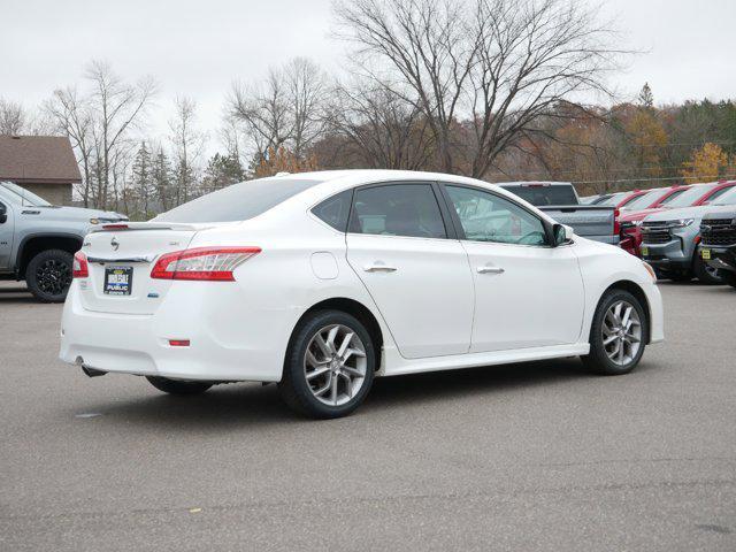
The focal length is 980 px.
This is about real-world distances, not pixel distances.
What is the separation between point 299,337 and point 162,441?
1.02 m

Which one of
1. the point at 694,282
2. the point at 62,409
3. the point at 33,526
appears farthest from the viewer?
the point at 694,282

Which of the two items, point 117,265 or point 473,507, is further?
point 117,265

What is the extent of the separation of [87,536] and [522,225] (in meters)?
4.55

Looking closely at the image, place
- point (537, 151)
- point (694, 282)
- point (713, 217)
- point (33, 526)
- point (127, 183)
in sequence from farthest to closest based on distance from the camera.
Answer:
point (127, 183), point (537, 151), point (694, 282), point (713, 217), point (33, 526)

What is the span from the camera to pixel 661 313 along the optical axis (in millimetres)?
8391

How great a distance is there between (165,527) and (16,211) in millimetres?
12763

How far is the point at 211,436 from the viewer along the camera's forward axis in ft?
19.3

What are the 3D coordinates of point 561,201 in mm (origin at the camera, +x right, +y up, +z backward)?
(3744, 1433, -18938)

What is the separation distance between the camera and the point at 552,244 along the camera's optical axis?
7676 millimetres

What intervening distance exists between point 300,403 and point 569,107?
116 feet

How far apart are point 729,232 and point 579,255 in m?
8.20

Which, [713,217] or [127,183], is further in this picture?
[127,183]

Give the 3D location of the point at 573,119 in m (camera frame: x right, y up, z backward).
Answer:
(8.27, 6.32, -39.47)

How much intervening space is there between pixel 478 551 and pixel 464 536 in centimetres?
17

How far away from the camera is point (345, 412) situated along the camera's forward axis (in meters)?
6.26

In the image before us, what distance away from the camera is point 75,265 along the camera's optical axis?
21.9 ft

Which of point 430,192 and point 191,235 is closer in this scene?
point 191,235

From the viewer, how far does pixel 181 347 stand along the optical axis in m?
5.69

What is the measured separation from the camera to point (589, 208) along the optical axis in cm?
1734

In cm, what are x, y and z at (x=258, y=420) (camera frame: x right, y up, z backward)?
(-71, -93, -633)

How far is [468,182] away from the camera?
736cm

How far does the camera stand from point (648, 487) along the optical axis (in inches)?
182
